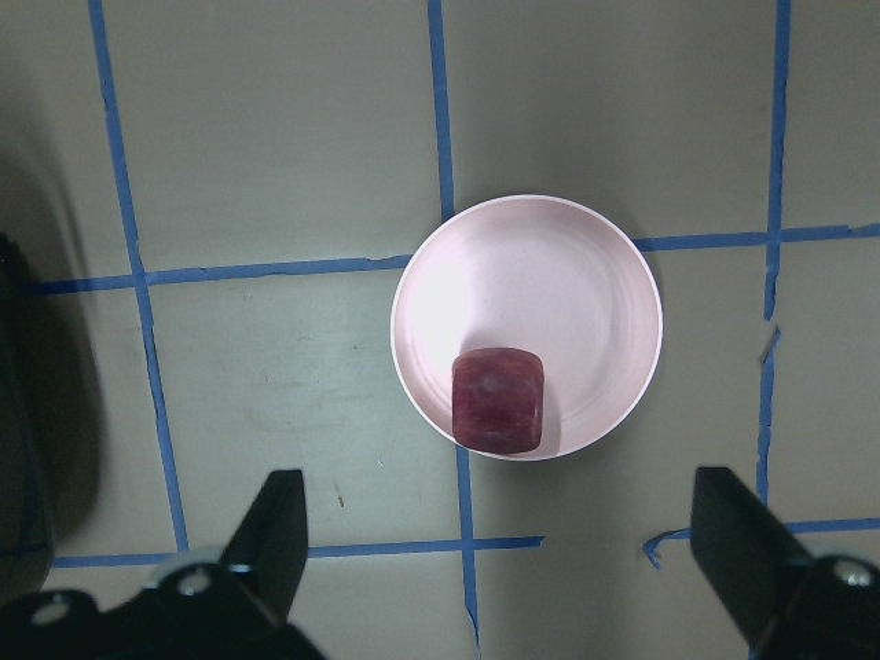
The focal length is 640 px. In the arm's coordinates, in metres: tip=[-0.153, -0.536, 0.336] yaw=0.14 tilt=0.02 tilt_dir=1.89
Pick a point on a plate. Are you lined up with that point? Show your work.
Plate: at (532, 274)
Where the gripper would land: (478, 298)
Offset right in the image ≈ 0.040 m
Offset up in the image ≈ 0.019 m
Image right, in the arm's axes = (cos(yaw), sin(yaw)) = (cos(0.14), sin(0.14)) = (0.990, 0.140)
Image up, in the arm's axes = (-sin(yaw), cos(yaw)) = (-0.140, 0.990)
Move = offset right * image right + offset up * image up = 0.040 * (0.990, 0.140) + 0.019 * (-0.140, 0.990) = (0.037, 0.024) m
Goal = tip + move = (-0.153, -0.536) + (0.037, 0.024) = (-0.116, -0.512) m
Length of the move = sqrt(0.037^2 + 0.024^2) = 0.044 m
Lined up (within 0.02 m)? 0.044 >= 0.02, so no
